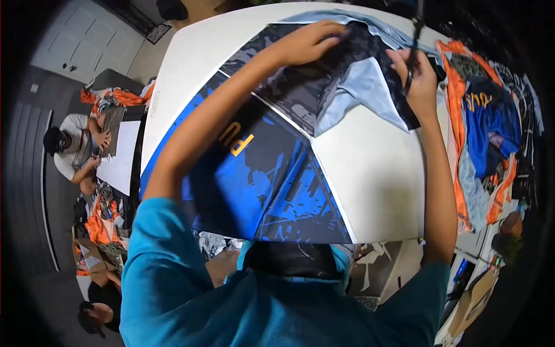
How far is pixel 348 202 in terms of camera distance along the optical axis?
28.3 cm

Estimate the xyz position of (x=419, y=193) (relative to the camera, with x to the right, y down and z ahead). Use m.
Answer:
(0.273, 0.032, 0.259)

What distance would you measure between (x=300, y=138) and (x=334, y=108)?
8.3 cm

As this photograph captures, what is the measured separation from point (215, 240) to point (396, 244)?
1.178m

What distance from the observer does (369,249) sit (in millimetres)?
946

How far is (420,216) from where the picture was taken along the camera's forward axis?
256 millimetres

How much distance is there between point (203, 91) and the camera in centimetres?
33.3

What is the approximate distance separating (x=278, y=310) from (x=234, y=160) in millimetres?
259

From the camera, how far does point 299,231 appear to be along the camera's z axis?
0.969ft

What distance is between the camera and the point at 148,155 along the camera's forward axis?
1.146 feet

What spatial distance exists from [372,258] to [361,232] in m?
0.930

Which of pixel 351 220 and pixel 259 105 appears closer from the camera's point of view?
pixel 351 220

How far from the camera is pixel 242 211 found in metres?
0.308

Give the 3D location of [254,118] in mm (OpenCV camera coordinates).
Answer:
(-42, -109, 316)

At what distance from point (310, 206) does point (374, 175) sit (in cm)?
12.4

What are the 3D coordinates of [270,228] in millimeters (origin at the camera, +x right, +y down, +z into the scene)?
(-12, 90, 303)

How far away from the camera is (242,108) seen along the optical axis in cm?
32.1

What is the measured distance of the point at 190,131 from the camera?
22.4 cm

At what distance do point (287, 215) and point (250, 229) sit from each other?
7.0 centimetres
